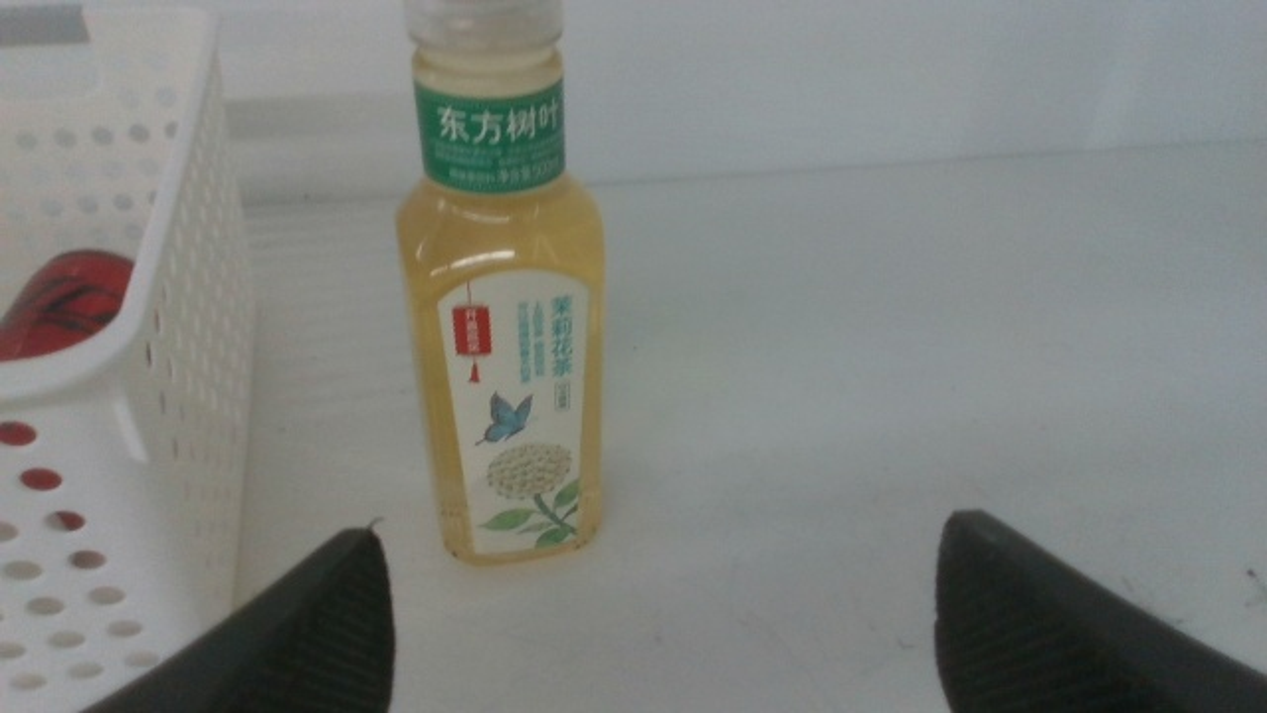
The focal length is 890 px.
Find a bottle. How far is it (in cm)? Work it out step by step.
Pixel: (499, 224)
Opposite edges: (407, 285), (603, 271)
Span in the image = sqrt((603 - 407)^2 + (285 - 271)^2) = 196 px
Actual span: about 5.6 cm
Distance = focal length * actual span / span in the image = 890 * 5.6 / 196 = 25.4 cm
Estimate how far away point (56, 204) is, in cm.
40.5
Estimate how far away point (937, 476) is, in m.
0.375
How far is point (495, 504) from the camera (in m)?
0.300
